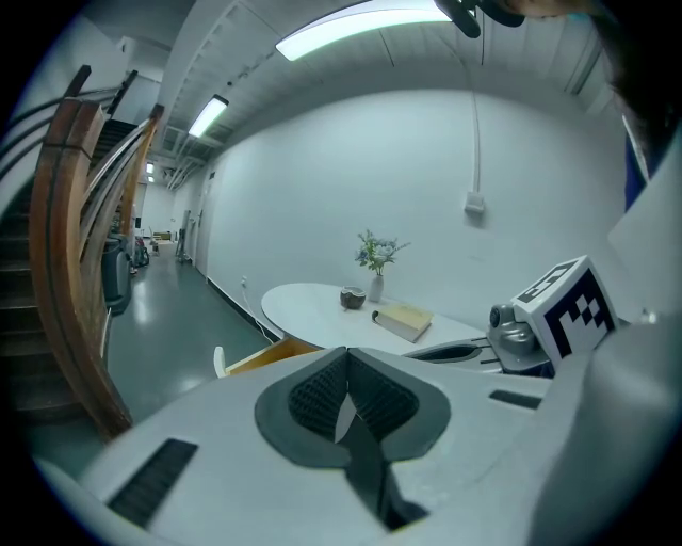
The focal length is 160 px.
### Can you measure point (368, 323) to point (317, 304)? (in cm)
19.7 centimeters.

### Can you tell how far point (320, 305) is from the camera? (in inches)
22.8 inches.

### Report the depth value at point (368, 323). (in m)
0.512 meters.

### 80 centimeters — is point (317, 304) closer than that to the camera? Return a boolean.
True

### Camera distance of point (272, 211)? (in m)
1.311 meters.

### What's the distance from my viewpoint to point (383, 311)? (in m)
0.519 meters.

